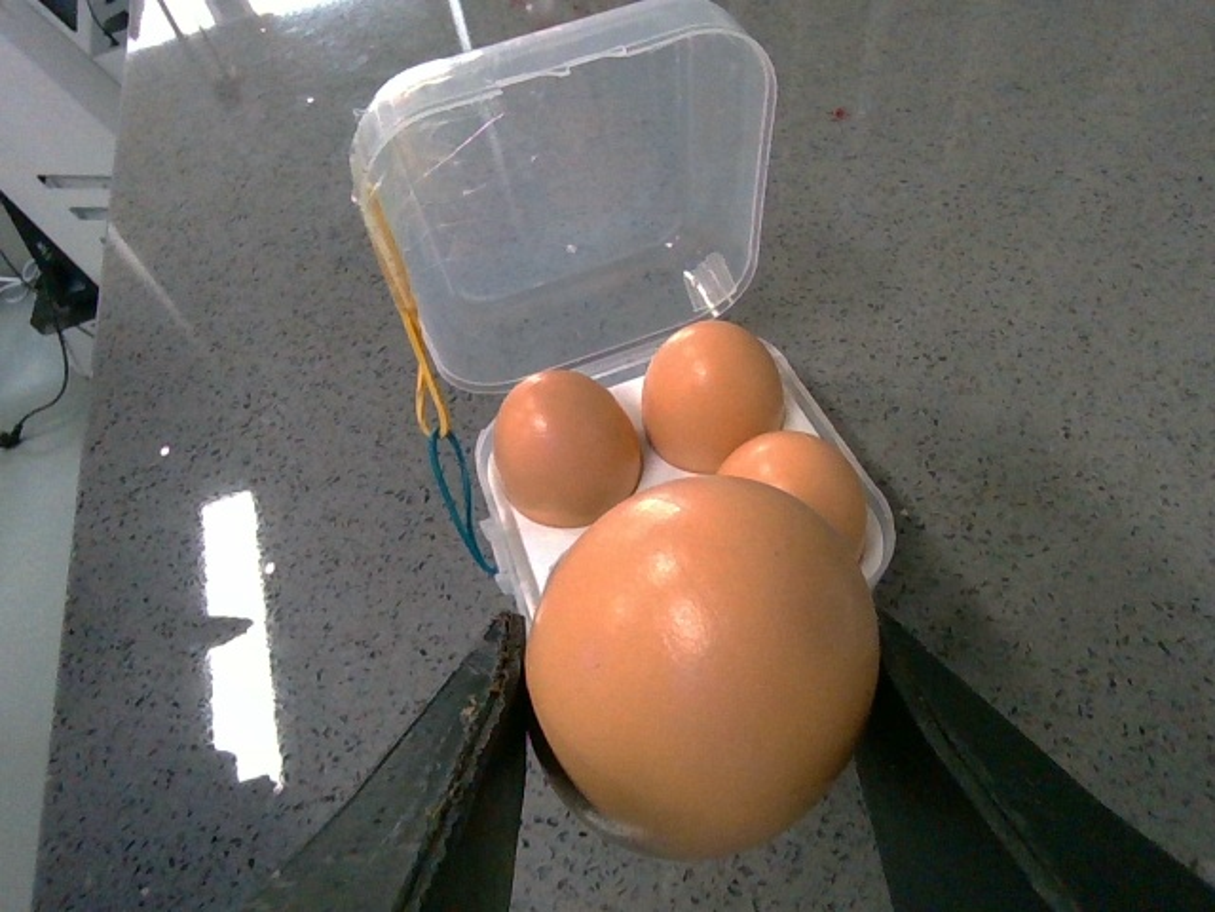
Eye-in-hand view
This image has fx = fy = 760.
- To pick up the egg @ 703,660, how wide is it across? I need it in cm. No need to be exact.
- Just about 4 centimeters.
